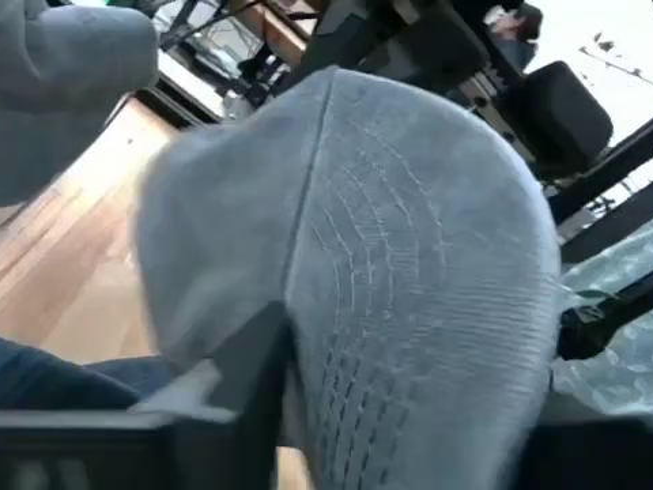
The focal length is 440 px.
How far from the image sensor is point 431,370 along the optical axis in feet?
0.23

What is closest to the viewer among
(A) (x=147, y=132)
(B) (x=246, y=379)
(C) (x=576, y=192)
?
(B) (x=246, y=379)

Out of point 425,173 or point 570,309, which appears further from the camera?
point 570,309

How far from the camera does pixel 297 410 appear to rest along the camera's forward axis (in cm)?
8.9

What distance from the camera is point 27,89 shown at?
23.9 cm

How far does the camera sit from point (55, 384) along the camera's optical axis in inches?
8.03

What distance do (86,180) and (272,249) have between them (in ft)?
1.19

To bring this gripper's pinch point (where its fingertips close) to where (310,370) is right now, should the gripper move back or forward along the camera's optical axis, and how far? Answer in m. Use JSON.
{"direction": "back", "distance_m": 0.023}

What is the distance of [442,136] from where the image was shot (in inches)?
3.20

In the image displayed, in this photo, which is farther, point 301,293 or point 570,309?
point 570,309

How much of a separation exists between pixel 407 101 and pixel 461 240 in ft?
0.10

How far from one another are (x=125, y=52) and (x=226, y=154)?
0.21 meters

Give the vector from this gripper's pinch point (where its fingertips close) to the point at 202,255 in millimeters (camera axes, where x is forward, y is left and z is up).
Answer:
(6, 38, 17)

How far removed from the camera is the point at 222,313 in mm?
109

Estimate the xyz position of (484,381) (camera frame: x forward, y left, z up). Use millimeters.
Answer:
(65, -23, -20)

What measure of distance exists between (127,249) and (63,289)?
7.5 cm

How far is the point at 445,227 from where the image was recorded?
7.6cm

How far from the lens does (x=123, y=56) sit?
269 mm

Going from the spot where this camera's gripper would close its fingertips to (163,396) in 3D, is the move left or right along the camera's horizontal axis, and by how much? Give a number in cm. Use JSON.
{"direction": "left", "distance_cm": 2.7}

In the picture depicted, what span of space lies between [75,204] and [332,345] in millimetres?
355

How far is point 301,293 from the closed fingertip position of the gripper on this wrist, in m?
0.02

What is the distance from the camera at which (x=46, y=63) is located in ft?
0.78

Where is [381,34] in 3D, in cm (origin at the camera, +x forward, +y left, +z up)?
(17.4, -2.1, 8.2)

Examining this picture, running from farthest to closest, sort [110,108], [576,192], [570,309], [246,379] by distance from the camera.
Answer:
[570,309], [576,192], [110,108], [246,379]

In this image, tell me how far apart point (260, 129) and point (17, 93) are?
8.24 inches

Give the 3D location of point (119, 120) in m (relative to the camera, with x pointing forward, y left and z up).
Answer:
(0.490, 0.237, 0.142)
